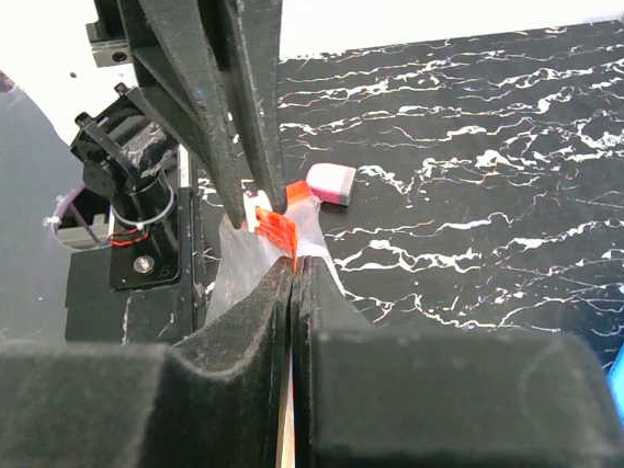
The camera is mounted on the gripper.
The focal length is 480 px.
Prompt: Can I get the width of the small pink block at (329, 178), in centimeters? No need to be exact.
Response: 5cm

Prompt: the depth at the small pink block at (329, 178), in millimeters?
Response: 531mm

